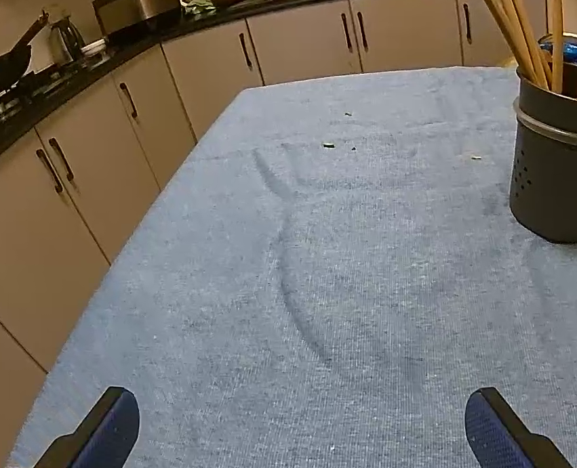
is the camera less than 78 centimetres away from the point at x=434, y=23
(Y/N)
Answer: N.
How far would I have to move to get from the point at x=360, y=284 to the point at x=493, y=308 in a straight line?
Answer: 8.0 centimetres.
what is distance between the point at x=133, y=86 and the point at x=434, y=23
Answer: 104.3 centimetres.
What's the camera depth reading for the point at x=493, y=308?
Answer: 20.7 centimetres.
whats closer to the camera the point at x=289, y=197 or the point at x=300, y=454
Answer: The point at x=300, y=454.
Which of the point at x=517, y=290 and the point at x=133, y=86 is the camera farther from?
Answer: The point at x=133, y=86.
Please estimate how far the point at x=289, y=197 lies from the point at x=300, y=454.
Answer: 21.5 centimetres.
How far from the camera would you say the point at x=360, y=284 is?
Answer: 24.5 centimetres.
